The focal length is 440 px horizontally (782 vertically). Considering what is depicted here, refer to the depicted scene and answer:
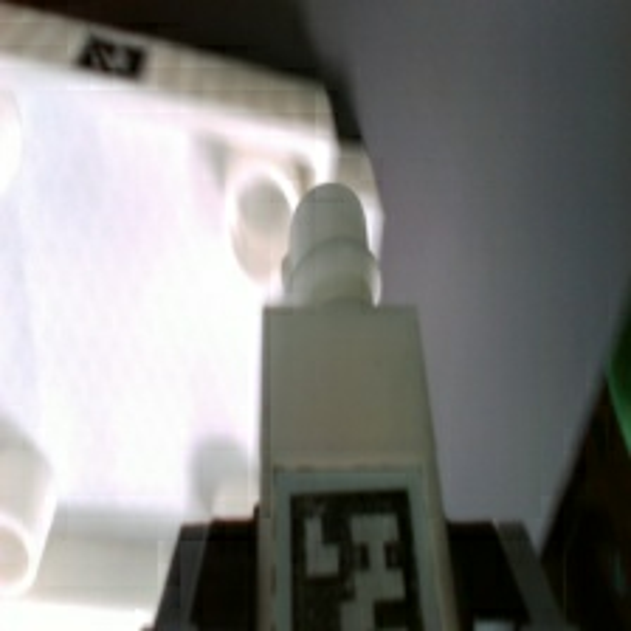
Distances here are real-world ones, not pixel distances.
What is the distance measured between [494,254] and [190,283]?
15.8 cm

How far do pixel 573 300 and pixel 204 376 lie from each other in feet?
0.68

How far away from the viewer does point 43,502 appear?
8.91 inches

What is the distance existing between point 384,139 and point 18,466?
0.668 ft

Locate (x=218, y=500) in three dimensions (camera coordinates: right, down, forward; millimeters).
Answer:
(-61, 64, 265)

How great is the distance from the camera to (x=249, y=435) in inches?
10.00

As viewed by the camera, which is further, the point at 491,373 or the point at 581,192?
the point at 491,373

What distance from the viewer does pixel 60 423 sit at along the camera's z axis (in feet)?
0.79

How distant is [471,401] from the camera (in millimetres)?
268

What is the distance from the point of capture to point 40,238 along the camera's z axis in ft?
0.68

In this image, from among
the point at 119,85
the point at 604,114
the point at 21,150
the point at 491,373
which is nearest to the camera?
the point at 119,85

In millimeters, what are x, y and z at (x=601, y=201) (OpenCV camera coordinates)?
(147, -32, 233)

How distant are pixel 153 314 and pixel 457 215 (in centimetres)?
15.7

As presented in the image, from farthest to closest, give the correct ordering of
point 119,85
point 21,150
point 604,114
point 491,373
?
1. point 491,373
2. point 604,114
3. point 21,150
4. point 119,85

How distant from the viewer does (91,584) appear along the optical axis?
0.24 m

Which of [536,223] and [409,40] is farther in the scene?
[536,223]

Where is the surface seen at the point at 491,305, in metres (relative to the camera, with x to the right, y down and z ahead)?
(0.095, -0.002, 0.247)

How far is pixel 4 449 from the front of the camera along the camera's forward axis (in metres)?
0.23

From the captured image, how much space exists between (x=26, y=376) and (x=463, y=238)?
0.23 meters

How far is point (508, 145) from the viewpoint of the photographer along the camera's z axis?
21.7 cm

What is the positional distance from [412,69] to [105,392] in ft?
0.59

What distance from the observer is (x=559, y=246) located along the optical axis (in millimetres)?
239

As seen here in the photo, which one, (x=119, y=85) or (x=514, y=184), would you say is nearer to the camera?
(x=119, y=85)
